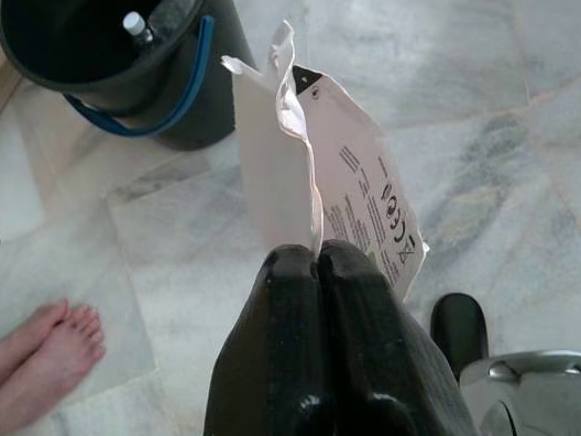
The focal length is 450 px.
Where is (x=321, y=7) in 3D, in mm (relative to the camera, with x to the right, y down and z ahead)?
(53, -356, 766)

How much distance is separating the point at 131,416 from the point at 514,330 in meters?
0.619

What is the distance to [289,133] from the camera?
4.61 inches

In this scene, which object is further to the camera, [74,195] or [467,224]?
[74,195]

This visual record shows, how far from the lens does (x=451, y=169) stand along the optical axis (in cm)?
68.3

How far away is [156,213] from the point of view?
79.9 cm

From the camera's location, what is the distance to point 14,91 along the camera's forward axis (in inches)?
35.97

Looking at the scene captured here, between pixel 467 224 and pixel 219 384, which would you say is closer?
pixel 219 384

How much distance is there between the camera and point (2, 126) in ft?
2.999

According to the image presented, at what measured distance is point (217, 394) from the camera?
6.4cm

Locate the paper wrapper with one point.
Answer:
(325,177)

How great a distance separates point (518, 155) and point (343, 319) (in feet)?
2.254

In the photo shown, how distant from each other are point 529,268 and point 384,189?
22.76 inches

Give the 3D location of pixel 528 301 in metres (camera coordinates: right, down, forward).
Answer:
(0.332, 0.116, 0.632)

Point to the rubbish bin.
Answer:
(109, 45)

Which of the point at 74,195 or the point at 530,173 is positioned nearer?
the point at 530,173

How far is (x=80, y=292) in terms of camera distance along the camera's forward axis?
81.2cm

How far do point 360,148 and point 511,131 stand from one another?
1.976 ft

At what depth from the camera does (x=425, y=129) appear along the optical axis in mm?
694
